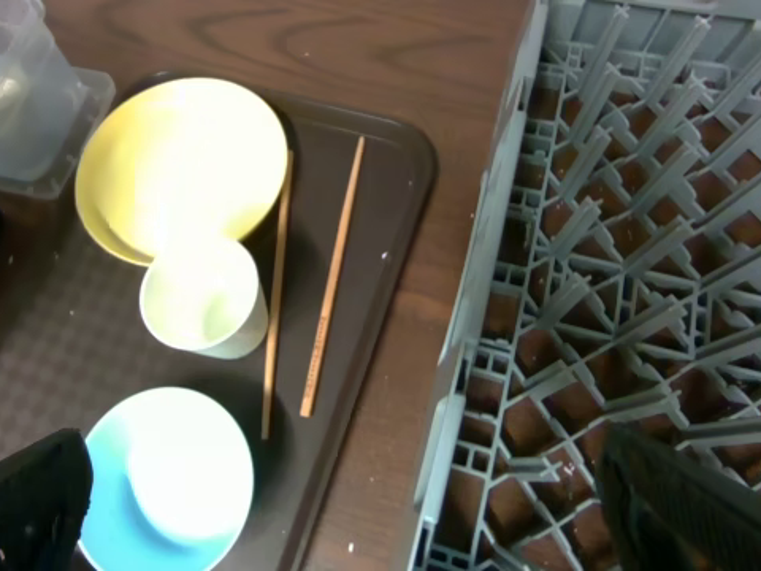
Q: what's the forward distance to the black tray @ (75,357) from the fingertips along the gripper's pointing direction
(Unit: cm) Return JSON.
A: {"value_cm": 27.2}
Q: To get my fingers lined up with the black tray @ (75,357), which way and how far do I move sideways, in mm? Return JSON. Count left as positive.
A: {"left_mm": 206}
